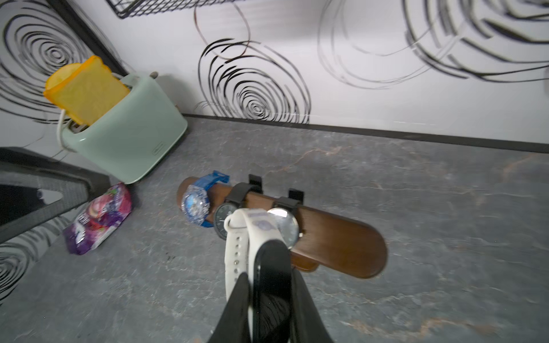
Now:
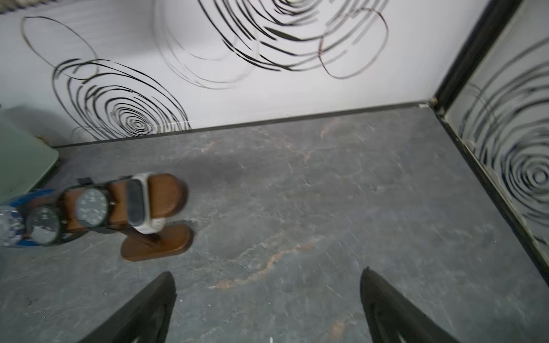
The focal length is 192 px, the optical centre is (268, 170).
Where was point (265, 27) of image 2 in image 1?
[483, 20]
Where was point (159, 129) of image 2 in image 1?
[276, 118]
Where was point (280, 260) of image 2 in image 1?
[441, 331]
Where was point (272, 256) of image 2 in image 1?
[428, 320]
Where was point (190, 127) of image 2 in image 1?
[308, 121]
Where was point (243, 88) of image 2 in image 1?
[397, 92]
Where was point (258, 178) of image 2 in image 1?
[403, 209]
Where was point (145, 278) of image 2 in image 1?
hidden
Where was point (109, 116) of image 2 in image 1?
[234, 96]
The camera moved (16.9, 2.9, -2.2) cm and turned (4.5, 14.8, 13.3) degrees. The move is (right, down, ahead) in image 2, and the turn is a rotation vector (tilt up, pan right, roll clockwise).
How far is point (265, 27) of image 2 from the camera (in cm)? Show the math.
Match in image 1: (483, 20)
Lens distortion: small, but non-square pixels can throw off triangulation
Estimated depth ≈ 35.6 cm
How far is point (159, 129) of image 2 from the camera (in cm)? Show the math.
Match in image 1: (276, 118)
Lens distortion: small
Corrected for the turn = (276, 118) rotated by (-4.5, -14.8, -13.3) degrees = (216, 138)
Disparity in x = 216 - 159 = 57 px
Pixels from centre = 216 - 268 = -52 px
Depth = (focal length · move right - pixels from centre · move ahead) / disparity = (192 · 16.9 - (-52) · (-2.2)) / 57 = (3244.8 - 114.4) / 57 = 3130.4 / 57 = 54.9 cm
